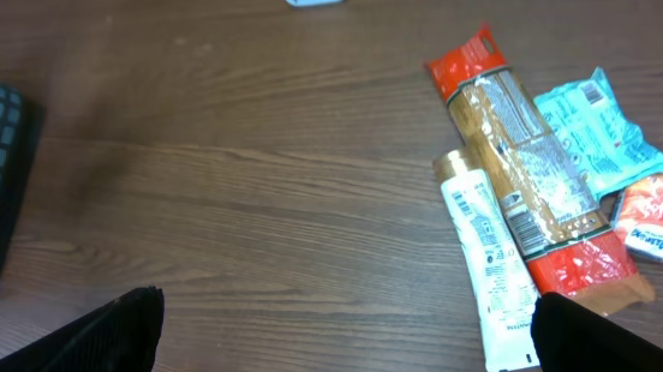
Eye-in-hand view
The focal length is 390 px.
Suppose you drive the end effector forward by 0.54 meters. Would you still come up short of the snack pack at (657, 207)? No
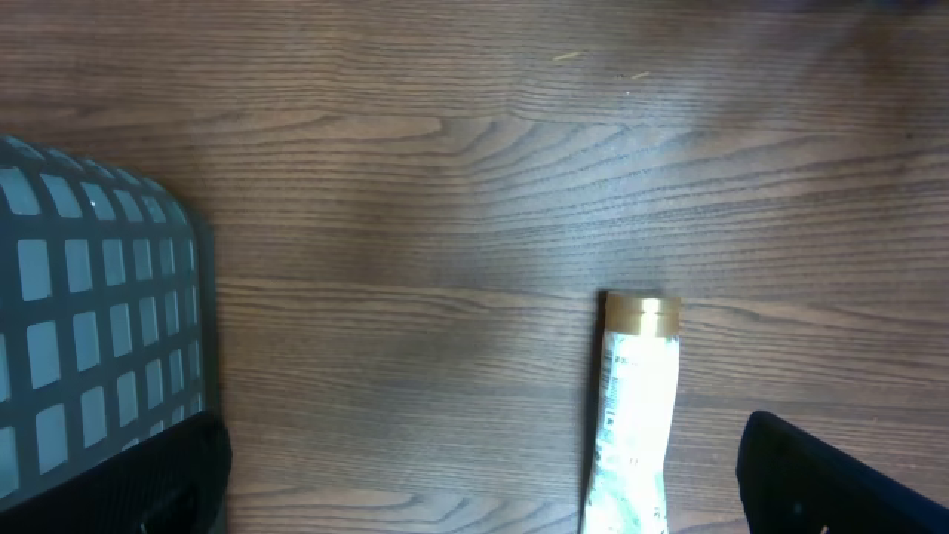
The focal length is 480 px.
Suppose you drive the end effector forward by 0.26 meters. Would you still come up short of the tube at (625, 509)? No
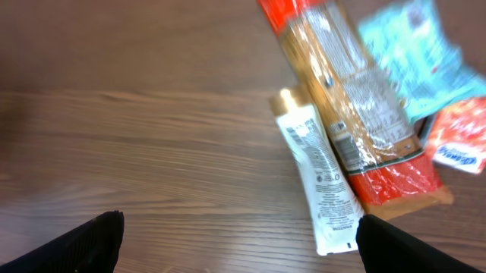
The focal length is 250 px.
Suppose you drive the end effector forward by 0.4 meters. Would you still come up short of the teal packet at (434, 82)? No
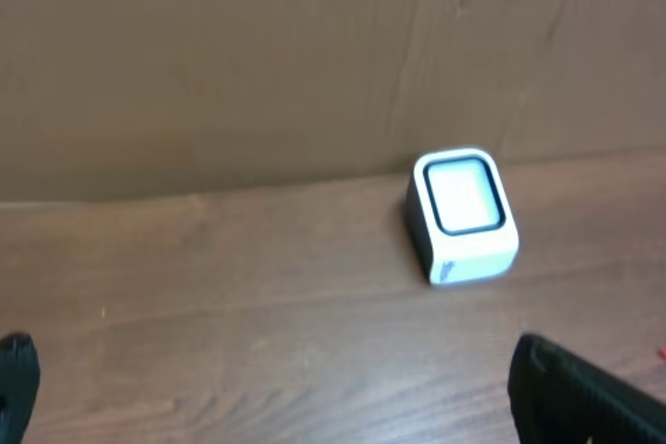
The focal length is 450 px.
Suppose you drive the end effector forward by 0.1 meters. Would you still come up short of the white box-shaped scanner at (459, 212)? Yes
